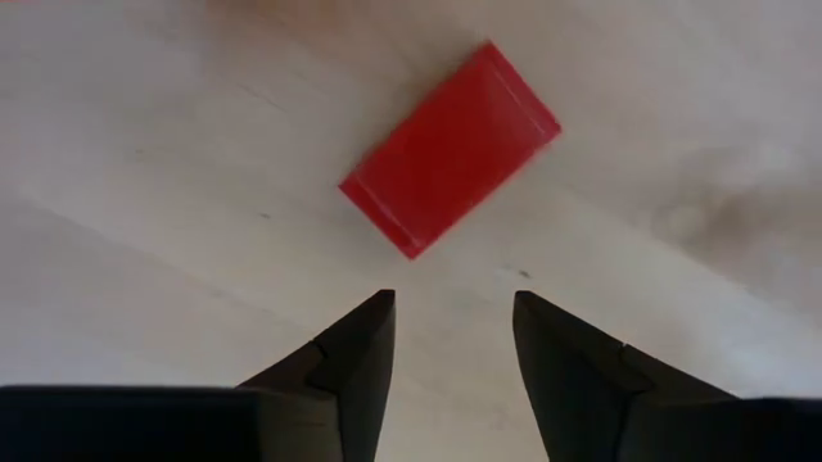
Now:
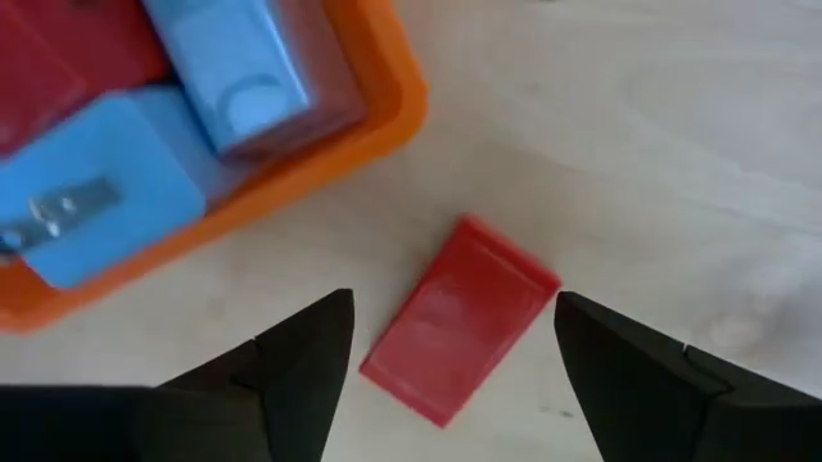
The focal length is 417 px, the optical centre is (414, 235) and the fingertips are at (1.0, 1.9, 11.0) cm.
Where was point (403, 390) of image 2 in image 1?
[383, 215]
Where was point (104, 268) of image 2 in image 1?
out of view
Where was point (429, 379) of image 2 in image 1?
[413, 203]
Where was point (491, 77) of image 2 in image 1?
out of view
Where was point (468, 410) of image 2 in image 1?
[439, 245]
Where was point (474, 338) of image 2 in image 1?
[467, 169]
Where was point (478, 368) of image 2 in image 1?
[459, 204]
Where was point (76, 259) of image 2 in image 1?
out of view
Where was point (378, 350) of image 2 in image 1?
[365, 168]
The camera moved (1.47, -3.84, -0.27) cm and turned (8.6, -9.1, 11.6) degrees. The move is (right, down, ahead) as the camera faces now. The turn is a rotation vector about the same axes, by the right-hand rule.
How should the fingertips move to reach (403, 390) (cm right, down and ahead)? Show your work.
Same point in image 1: (383, 215)
Lens distortion: small
Without the rotation = (383, 215) rotated by (-8.6, 9.1, -11.6) degrees = (452, 277)
Shift in y = 277 − 390 = -113 px
Pixels from centre = 277 − 235 = 42 px
Depth = (focal length × move down − pixels from centre × move ahead) / shift = (417 × (-3.84) − 42 × (-0.27)) / (-113) = (-1601.28 − (-11.34)) / (-113) = -1589.94 / (-113) = 14.1 cm
Right of the camera = (x − centre x) × depth / focal length = (403 − 414) × 14.1 / 417 = -0.4 cm
Down from the camera = (y − centre y) × depth / focal length = (390 − 235) × 14.1 / 417 = 5.2 cm
Offset = (right, down, depth) − fingertips = (-0.4, 5.2, 14.1) − (1.0, 1.9, 11.0) = (-1.4, 3.3, 3.1) cm
Would the fingertips close on that exact spot? no
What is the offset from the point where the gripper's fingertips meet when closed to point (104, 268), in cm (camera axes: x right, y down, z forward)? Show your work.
Same point in image 1: out of view, so can't triangulate
Depth by eye ≈ 9.1 cm
Right of the camera = (x − centre x) × depth / focal length = (104 − 414) × 9.1 / 417 = -6.8 cm
Down from the camera = (y − centre y) × depth / focal length = (268 − 235) × 9.1 / 417 = 0.7 cm
Offset = (right, down, depth) − fingertips = (-6.8, 0.7, 9.1) − (1.0, 1.9, 11.0) = (-7.8, -1.2, -1.9) cm
Would the fingertips close on that exact spot? no
